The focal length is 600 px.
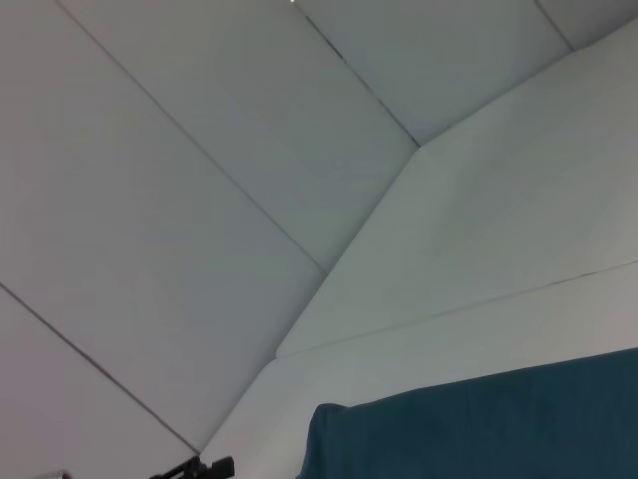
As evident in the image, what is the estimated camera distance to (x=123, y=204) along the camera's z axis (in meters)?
1.013

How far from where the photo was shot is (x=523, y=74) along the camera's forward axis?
1.115m

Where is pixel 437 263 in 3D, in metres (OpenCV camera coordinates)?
(0.149, 0.028, 0.797)

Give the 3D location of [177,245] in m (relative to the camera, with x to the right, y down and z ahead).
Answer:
(-0.253, 0.005, 1.044)

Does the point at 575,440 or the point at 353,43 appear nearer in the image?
the point at 575,440

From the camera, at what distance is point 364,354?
2.495 ft

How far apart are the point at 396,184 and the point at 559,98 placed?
0.441 metres

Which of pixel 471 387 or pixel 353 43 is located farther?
pixel 353 43

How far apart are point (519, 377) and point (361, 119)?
0.908m

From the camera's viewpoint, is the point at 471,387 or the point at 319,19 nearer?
the point at 471,387

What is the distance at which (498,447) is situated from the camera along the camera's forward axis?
0.440 m

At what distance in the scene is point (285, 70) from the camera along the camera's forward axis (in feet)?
4.042

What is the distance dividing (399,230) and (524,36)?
0.405 meters

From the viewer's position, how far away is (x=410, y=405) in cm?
57.7

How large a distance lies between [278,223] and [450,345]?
1.968 ft

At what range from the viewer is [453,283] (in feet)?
2.340

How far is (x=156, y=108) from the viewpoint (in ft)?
3.546

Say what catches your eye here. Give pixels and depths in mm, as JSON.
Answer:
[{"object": "shirt", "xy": [479, 429], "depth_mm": 471}]
